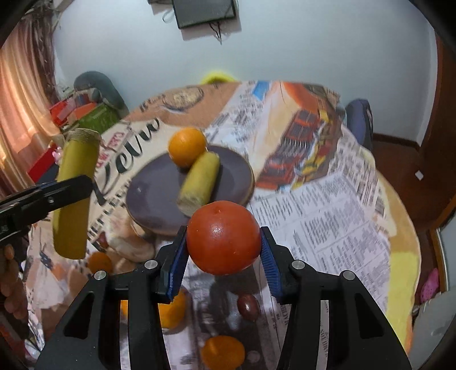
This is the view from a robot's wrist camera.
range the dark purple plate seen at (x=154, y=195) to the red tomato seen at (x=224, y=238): 19.9 cm
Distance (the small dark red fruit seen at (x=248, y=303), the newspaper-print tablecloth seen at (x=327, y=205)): 15.3 cm
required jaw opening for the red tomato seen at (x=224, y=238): 4.4 cm
